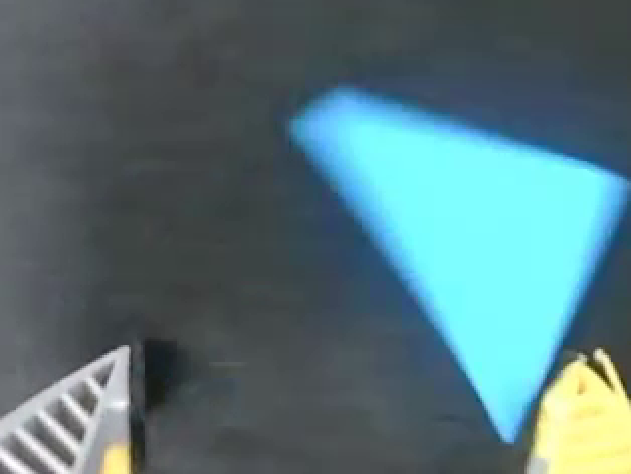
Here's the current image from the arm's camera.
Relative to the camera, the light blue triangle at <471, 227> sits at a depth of 107mm.
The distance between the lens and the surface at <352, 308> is 108mm.
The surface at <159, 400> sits 110mm from the camera.
